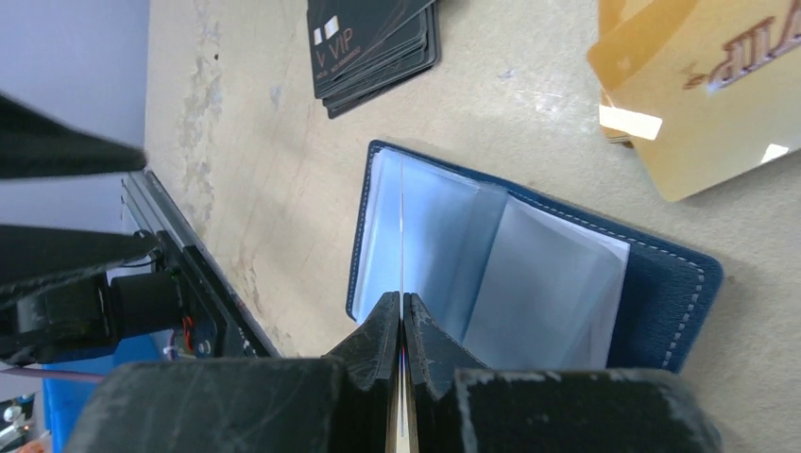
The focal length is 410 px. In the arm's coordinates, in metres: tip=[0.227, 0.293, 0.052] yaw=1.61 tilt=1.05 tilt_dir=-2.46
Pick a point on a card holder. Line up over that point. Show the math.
Card holder: pixel (672, 280)
Spot straight below the gripper: (467, 290)
Error right in the picture: about 0.075 m
Error up in the picture: about 0.012 m
Picture right, in the arm's axes = (cos(yaw), sin(yaw)) = (cos(1.61), sin(1.61)) = (-0.039, 0.999)
Picture up, in the arm's axes = (-sin(yaw), cos(yaw)) = (-0.999, -0.039)
Move = error right * picture right + error up * picture up = 0.075 * (-0.039, 0.999) + 0.012 * (-0.999, -0.039) = (-0.015, 0.074) m
Goal = tip + move = (0.227, 0.293) + (-0.015, 0.074) = (0.212, 0.367) m
Length of the move = sqrt((-0.015)^2 + 0.074^2) = 0.076 m
Lined up already (within 0.02 m)? 0.076 >= 0.02, so no
